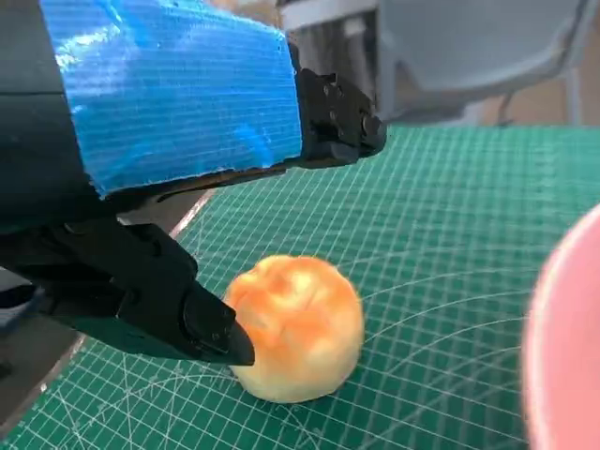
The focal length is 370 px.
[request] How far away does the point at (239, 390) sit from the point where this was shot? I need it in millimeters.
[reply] It's 198 millimeters away.
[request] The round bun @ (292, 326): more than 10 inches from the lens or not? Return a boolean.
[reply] false
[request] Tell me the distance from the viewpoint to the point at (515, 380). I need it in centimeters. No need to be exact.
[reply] 17 centimeters or so.
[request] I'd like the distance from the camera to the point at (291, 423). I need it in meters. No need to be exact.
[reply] I'd say 0.18 meters.
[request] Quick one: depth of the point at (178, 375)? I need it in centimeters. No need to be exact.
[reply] About 21 centimeters from the camera.
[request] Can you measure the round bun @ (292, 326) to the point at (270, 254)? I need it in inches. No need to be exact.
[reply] ~4 inches
